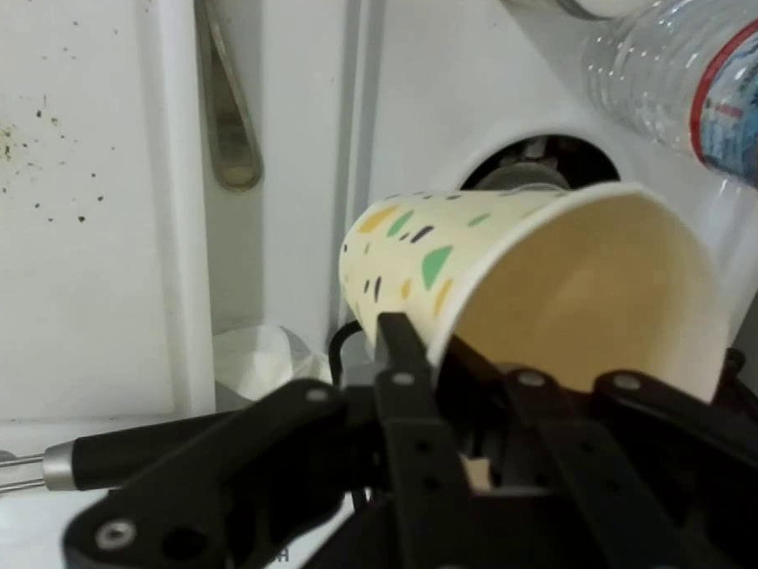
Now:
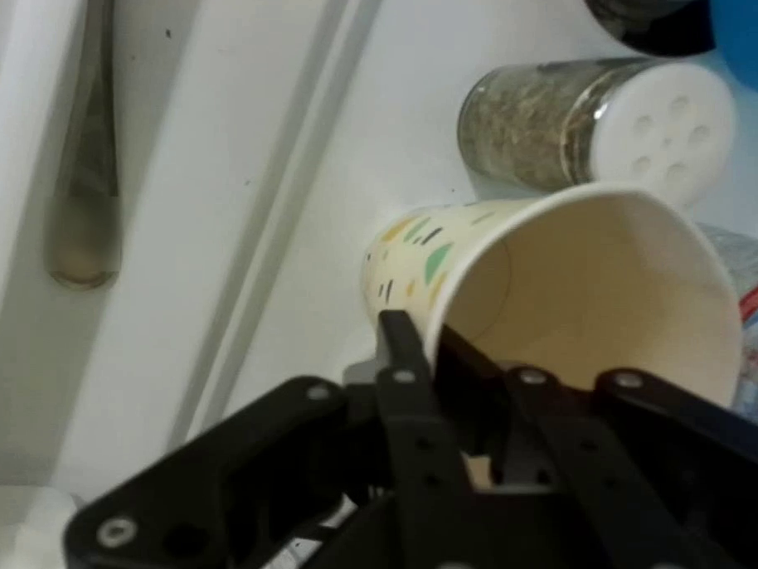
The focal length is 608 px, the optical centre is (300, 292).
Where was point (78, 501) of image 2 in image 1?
[287, 332]
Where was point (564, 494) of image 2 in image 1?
on the gripper
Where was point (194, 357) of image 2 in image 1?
[332, 215]
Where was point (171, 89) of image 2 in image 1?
[261, 29]
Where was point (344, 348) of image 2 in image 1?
[443, 178]
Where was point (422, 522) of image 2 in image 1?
on the gripper
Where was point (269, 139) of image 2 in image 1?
[340, 39]
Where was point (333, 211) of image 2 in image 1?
[405, 74]
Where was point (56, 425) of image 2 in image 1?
[255, 285]
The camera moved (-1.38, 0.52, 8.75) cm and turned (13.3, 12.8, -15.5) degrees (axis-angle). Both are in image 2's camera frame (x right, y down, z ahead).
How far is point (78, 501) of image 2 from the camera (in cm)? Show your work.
In image 1: (287, 332)
Lens distortion: small
Without the rotation = (287, 332) rotated by (-13.3, -12.8, 15.5) degrees = (114, 456)
Parallax in y = 456 - 501 = -45 px
Pixels from centre = 456 - 292 = 164 px
Depth = (focal length × move down - pixels from centre × move ahead) / parallax = (608 × 0.52 - 164 × 8.75) / (-45) = (316.16 - 1435) / (-45) = -1118.84 / (-45) = 24.9 cm
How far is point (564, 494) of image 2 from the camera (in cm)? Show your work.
In image 1: it moves with the camera, so can't triangulate
Estimated depth ≈ 8.7 cm
